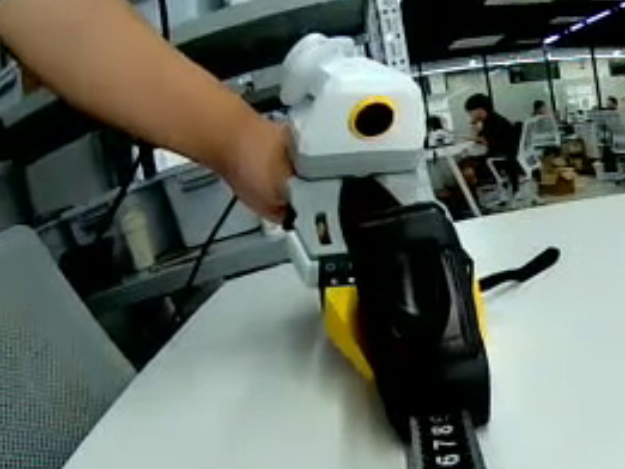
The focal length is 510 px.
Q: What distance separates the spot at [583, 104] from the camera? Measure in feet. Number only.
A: 16.8
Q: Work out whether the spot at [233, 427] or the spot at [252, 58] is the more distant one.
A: spot at [252, 58]
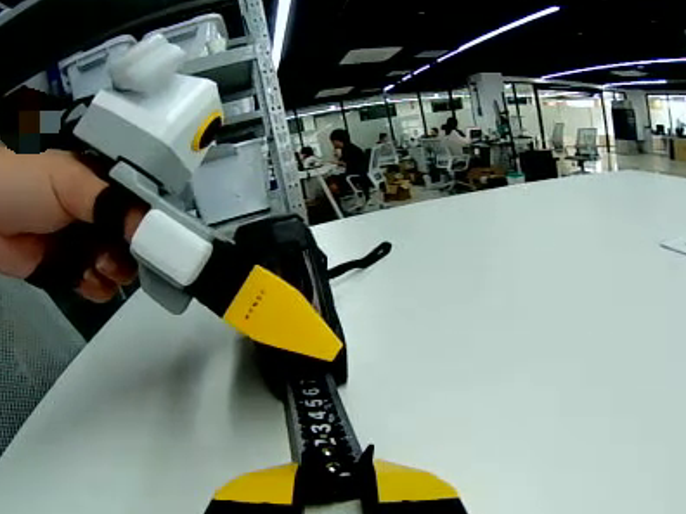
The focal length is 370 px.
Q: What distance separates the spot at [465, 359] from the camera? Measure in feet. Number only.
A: 0.6
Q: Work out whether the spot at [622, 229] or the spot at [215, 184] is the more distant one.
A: spot at [215, 184]
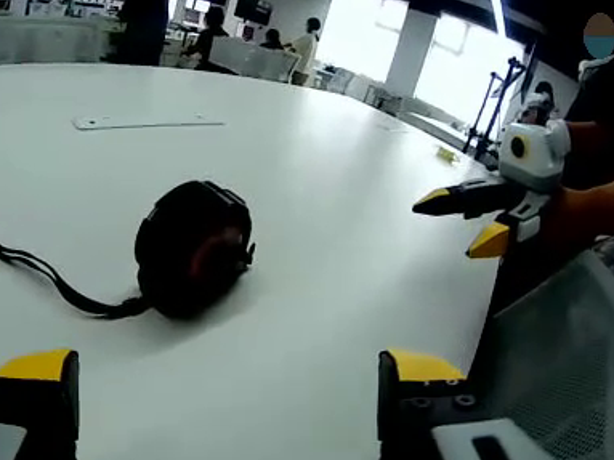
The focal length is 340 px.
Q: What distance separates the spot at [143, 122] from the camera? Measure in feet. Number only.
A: 1.7
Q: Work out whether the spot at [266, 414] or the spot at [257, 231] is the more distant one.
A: spot at [257, 231]
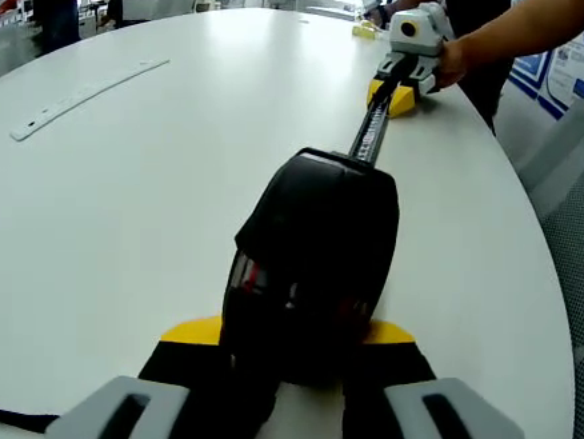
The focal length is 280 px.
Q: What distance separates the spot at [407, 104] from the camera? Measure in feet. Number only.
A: 1.0
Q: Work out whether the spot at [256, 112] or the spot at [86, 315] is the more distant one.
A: spot at [256, 112]
